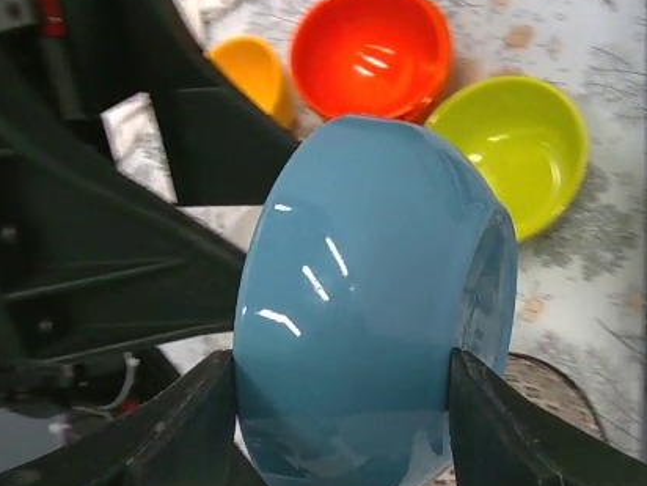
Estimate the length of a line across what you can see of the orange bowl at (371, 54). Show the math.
Real size: about 11.2 cm
Edge pixels: (290, 52), (451, 49)
Apparent size = sqrt((451 - 290)^2 + (52 - 49)^2) = 161 px
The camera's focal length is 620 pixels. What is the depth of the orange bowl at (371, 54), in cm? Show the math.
Depth = focal length * real size / apparent size = 620 * 11.2 / 161 = 43.1 cm
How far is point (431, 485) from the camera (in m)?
0.361
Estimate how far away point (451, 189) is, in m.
0.150
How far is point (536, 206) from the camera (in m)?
0.406
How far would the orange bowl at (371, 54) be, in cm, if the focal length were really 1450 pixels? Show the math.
Depth = focal length * real size / apparent size = 1450 * 11.2 / 161 = 100.9 cm
